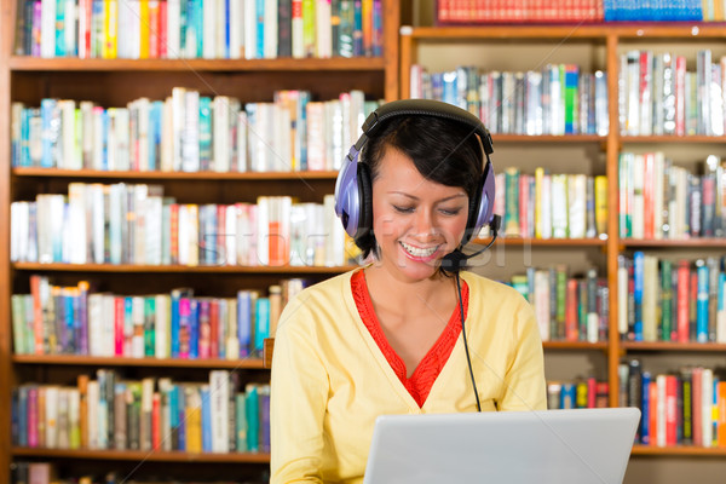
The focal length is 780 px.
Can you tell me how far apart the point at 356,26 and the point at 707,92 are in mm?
1185

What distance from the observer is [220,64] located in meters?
2.61

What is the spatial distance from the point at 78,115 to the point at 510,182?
1.50 metres

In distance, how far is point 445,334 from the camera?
4.18 ft

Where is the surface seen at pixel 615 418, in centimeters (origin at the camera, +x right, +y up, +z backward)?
(29, -20, -88)

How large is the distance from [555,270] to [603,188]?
317 mm

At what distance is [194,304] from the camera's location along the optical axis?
2668mm

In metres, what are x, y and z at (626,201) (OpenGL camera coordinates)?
(0.88, 0.14, -2.60)

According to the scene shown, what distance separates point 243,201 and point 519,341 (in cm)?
179

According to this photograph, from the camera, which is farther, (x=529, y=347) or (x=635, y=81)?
(x=635, y=81)

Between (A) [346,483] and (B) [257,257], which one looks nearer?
(A) [346,483]

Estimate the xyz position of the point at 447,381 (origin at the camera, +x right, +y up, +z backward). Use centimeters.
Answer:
(13, -22, -122)

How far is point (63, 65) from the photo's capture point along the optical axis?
2.65 m

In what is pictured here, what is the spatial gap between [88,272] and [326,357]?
1.96 metres

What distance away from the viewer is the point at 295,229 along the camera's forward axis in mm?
2648

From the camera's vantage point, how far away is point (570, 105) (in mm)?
2613

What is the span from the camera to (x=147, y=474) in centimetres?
278

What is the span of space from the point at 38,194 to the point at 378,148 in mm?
2018

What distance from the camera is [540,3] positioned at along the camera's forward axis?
2598 millimetres

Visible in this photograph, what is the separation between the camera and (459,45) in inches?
112

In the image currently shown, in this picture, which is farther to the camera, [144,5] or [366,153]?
[144,5]
